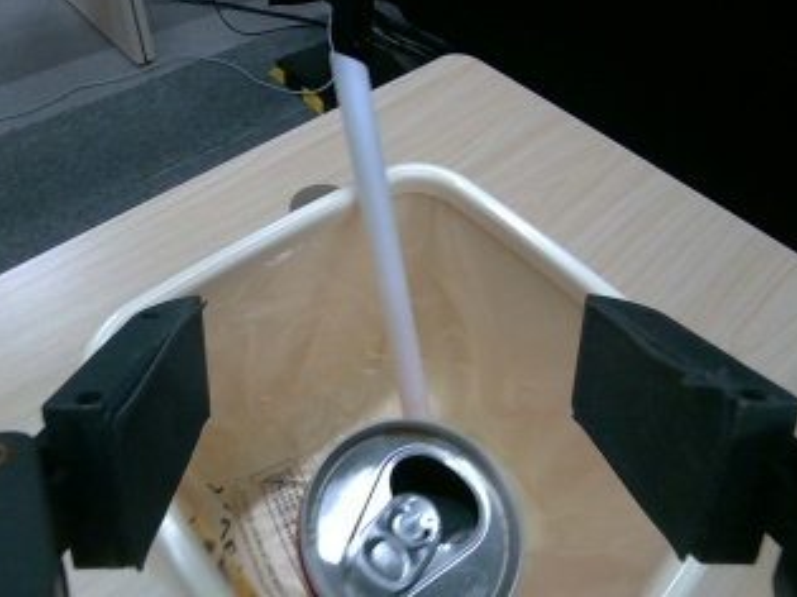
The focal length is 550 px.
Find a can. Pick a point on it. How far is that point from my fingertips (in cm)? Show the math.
Where the fingertips would meet: at (398, 330), depth ≈ 11.4 cm
Can: at (408, 514), depth ≈ 13.6 cm
Forward = object depth - fingertip depth = 13.6 - 11.4 = 2.2 cm
Right of the fingertips ≈ 0.5 cm
Down from the fingertips ≈ 4.7 cm
Distance = sqrt(forward^2 + right^2 + down^2) = sqrt(2.2^2 + 0.5^2 + 4.7^2) = 5.2 cm
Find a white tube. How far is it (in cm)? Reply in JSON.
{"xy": [350, 69], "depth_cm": 18.2}
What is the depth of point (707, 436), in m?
0.069
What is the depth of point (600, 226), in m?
0.411
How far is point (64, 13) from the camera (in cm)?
168.0
